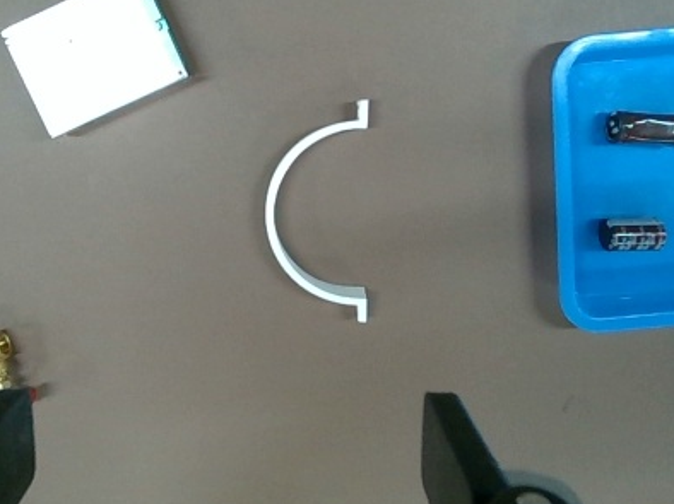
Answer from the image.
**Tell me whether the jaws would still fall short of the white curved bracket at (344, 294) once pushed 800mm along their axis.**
No

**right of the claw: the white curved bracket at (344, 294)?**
Yes

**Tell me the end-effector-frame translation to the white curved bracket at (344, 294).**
78mm to the right, 81mm down, 430mm forward

